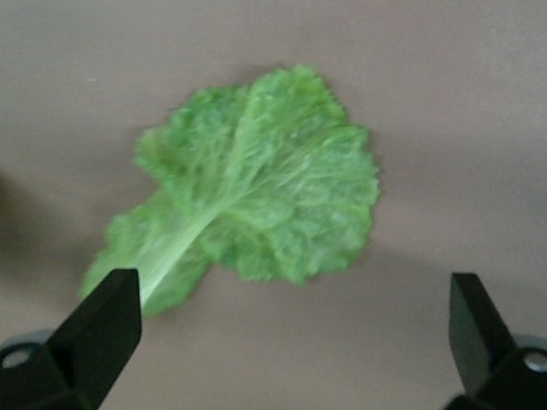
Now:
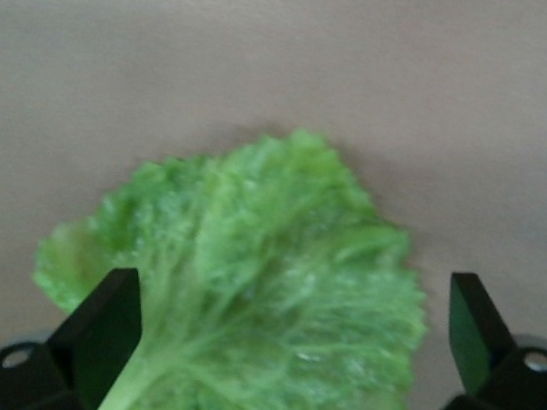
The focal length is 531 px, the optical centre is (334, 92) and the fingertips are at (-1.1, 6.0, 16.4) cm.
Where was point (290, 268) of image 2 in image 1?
[294, 154]
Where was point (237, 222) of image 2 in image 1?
[261, 120]
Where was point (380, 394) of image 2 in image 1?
[351, 232]
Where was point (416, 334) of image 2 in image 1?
[373, 194]
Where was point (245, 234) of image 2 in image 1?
[266, 129]
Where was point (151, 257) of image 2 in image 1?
[204, 150]
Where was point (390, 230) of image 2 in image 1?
[355, 128]
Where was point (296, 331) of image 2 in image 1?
[298, 192]
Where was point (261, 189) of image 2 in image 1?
[276, 100]
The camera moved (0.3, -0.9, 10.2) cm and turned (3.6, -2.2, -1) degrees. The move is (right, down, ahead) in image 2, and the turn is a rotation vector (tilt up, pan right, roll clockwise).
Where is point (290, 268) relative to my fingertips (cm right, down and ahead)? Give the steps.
Same point in image 1: (294, 154)
Lens distortion: small
Without the rotation = (294, 154) rotated by (-3.6, 2.2, 1) degrees = (313, 187)
Parallax in y = 187 - 268 = -81 px
Pixels from centre = 187 - 92 = 95 px
Depth = (focal length * move down - pixels from centre * move ahead) / parallax = (531 * (-0.9) - 95 * 10.2) / (-81) = (-477.9 - 969) / (-81) = -1446.9 / (-81) = 17.9 cm
Right of the camera = (x - centre x) * depth / focal length = (290 - 334) * 17.9 / 531 = -1.5 cm
Down from the camera = (y - centre y) * depth / focal length = (268 - 92) * 17.9 / 531 = 5.9 cm
Offset = (right, down, depth) - fingertips = (-1.5, 5.9, 17.9) - (-1.1, 6.0, 16.4) = (-0.4, -0.1, 1.5) cm
Between the fingers? no
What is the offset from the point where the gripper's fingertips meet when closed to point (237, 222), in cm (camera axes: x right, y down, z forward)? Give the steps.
Same point in image 1: (261, 120)
Lens distortion: small
Without the rotation = (261, 120) rotated by (-3.6, 2.2, 1) degrees = (281, 152)
Parallax in y = 152 - 222 = -70 px
Pixels from centre = 152 - 92 = 60 px
Depth = (focal length * move down - pixels from centre * move ahead) / parallax = (531 * (-0.9) - 60 * 10.2) / (-70) = (-477.9 - 612) / (-70) = -1089.9 / (-70) = 15.6 cm
Right of the camera = (x - centre x) * depth / focal length = (237 - 334) * 15.6 / 531 = -2.8 cm
Down from the camera = (y - centre y) * depth / focal length = (222 - 92) * 15.6 / 531 = 3.8 cm
Offset = (right, down, depth) - fingertips = (-2.8, 3.8, 15.6) - (-1.1, 6.0, 16.4) = (-1.7, -2.2, -0.8) cm
Between the fingers? no
